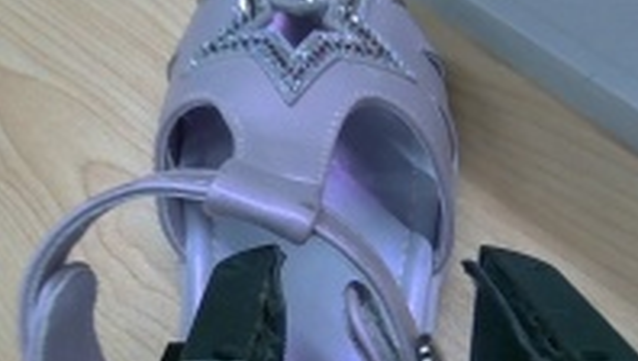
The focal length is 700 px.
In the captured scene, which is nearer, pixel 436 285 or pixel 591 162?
pixel 436 285

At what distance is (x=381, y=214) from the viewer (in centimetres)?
16.2

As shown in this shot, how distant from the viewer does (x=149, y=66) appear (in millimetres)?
216

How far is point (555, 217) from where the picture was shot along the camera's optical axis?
17.5cm

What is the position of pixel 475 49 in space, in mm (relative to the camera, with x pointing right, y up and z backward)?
(46, 38, -211)

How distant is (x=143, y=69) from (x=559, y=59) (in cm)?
11.9

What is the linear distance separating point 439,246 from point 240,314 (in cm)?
8.8

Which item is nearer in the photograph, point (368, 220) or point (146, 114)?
point (368, 220)

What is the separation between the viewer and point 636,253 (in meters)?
0.168

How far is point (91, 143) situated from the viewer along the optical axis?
199mm

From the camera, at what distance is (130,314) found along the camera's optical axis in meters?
0.166

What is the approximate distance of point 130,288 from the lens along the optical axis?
171mm

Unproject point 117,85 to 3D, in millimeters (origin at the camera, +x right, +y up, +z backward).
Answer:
(-60, 28, -212)

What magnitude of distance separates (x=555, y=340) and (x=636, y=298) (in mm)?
100

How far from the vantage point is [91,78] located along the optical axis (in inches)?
8.41

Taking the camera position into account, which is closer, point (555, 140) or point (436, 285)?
point (436, 285)
